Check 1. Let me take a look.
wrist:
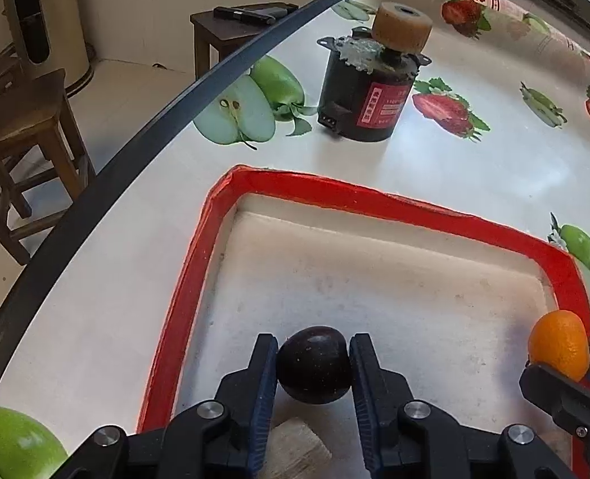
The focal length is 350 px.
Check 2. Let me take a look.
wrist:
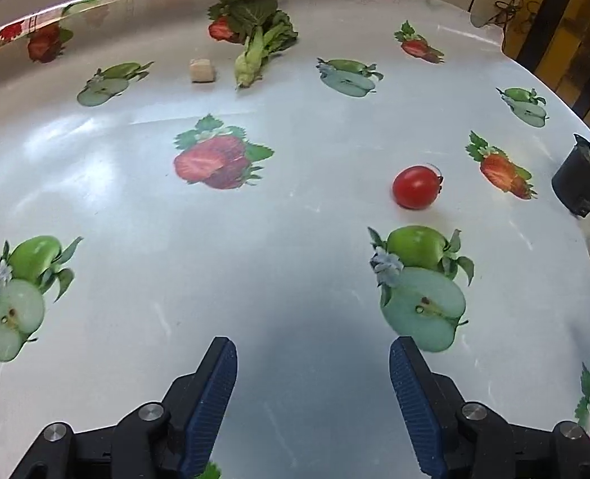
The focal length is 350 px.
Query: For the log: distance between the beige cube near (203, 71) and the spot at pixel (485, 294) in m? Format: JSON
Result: {"value_m": 0.317}
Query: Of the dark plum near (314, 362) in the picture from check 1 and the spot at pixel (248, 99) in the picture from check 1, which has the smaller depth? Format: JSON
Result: {"value": "dark plum near (314, 362) in the picture from check 1"}
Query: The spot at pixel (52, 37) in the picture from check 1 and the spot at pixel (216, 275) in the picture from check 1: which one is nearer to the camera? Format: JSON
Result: {"value": "spot at pixel (216, 275) in the picture from check 1"}
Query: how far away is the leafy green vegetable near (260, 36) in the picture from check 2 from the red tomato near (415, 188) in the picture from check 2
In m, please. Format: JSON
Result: {"value_m": 0.249}
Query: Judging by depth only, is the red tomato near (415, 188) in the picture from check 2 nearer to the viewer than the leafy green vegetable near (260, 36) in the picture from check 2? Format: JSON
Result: {"value": true}
